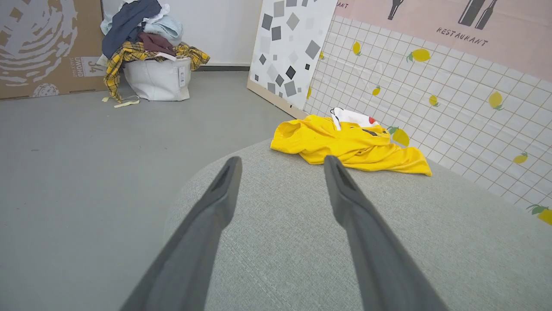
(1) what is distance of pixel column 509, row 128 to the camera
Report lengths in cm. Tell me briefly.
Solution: Its depth is about 71.4 centimeters.
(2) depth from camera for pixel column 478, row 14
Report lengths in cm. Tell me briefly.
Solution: About 69.5 centimeters.
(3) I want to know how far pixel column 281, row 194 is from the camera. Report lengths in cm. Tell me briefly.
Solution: Looks like 30.5 centimeters.
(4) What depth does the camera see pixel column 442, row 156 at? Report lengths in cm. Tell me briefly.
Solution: The depth is 88.0 centimeters.
